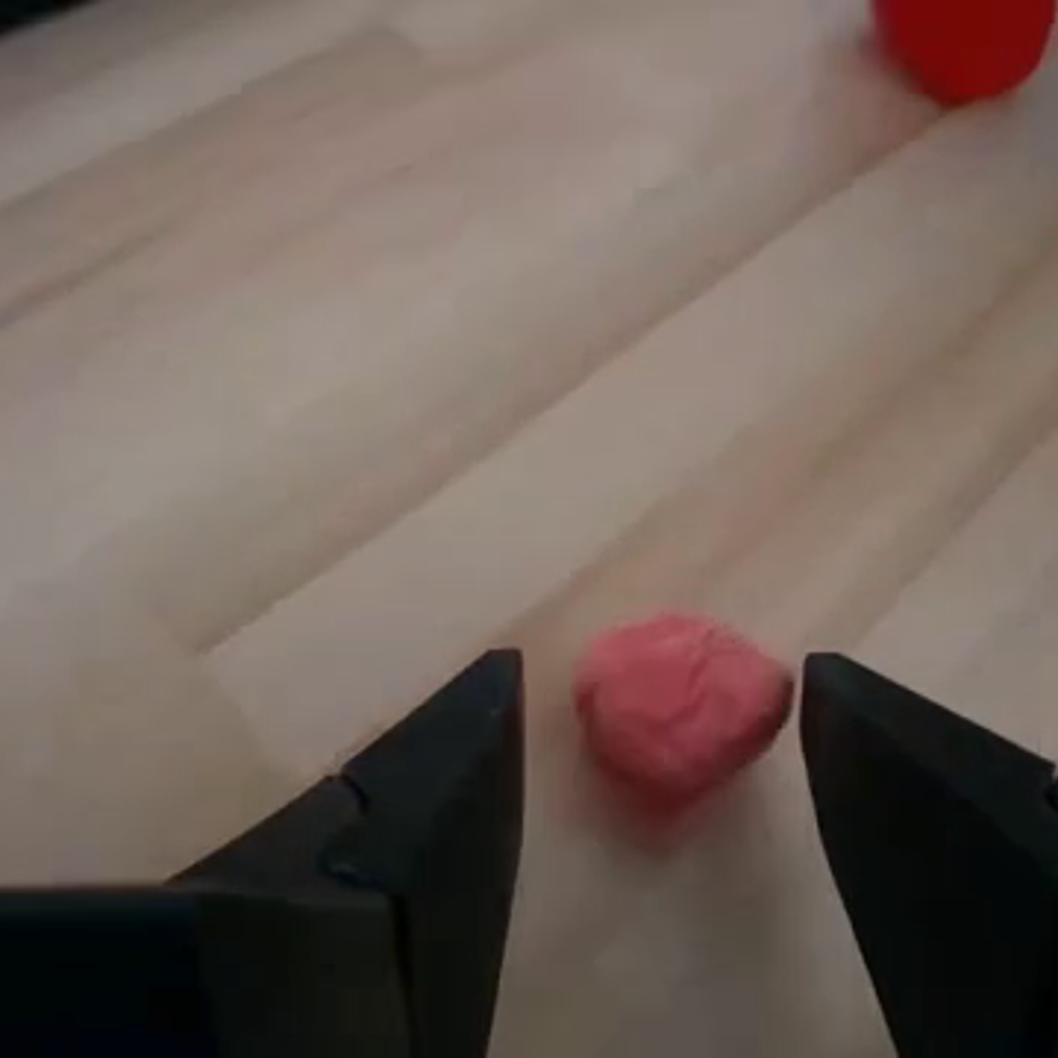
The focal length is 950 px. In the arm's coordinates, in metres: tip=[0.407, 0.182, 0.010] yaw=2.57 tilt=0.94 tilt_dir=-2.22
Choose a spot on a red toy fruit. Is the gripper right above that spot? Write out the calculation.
Red toy fruit: pixel (991, 54)
Where the gripper would land: (662, 707)
Offset right in the picture ≈ 0.072 m
Offset up in the picture ≈ 0.139 m
Picture right, in the arm's axes = (cos(yaw), sin(yaw)) = (cos(2.57), sin(2.57)) = (-0.841, 0.541)
Picture up, in the arm's axes = (-sin(yaw), cos(yaw)) = (-0.541, -0.841)
Move = offset right × picture right + offset up × picture up = 0.072 × (-0.841, 0.541) + 0.139 × (-0.541, -0.841) = (-0.136, -0.078) m
Target = tip + move = (0.407, 0.182) + (-0.136, -0.078) = (0.271, 0.104) m
Distance to move = √((-0.136)² + (-0.078)²) = 0.157 m
Lined up (within 0.02 m)? 0.157 ≥ 0.02, so no
